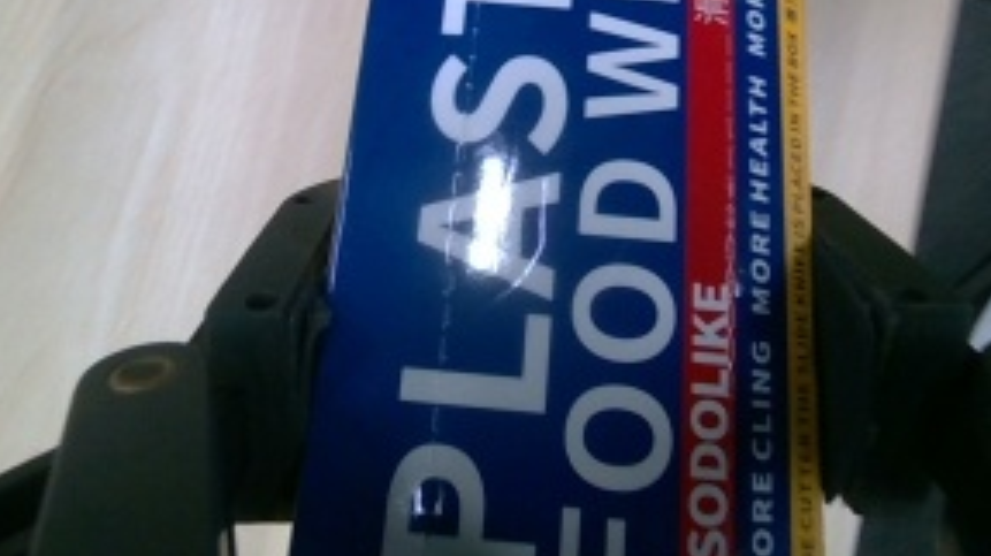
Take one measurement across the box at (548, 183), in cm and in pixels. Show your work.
Real size ≈ 5.5 cm
Edges: (347, 183), (806, 183)
Size in the image = 806 - 347 = 459 px
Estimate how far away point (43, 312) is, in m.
0.20
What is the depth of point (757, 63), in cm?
9.4
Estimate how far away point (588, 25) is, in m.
0.09
